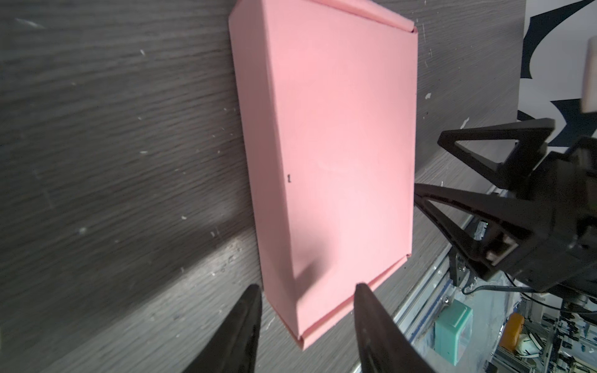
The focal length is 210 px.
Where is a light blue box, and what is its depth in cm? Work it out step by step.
Location: (455, 320)
Edge pixels: (440, 355), (466, 305)
Size in pixels = √((466 − 440)² + (355 − 305)²) = 56 px
Real size ≈ 7.9 cm
Depth = focal length × real size / size in pixels = 210 × 7.9 / 56 = 29.6 cm
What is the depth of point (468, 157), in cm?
21.8
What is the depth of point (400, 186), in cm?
14.1
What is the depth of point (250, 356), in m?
0.084
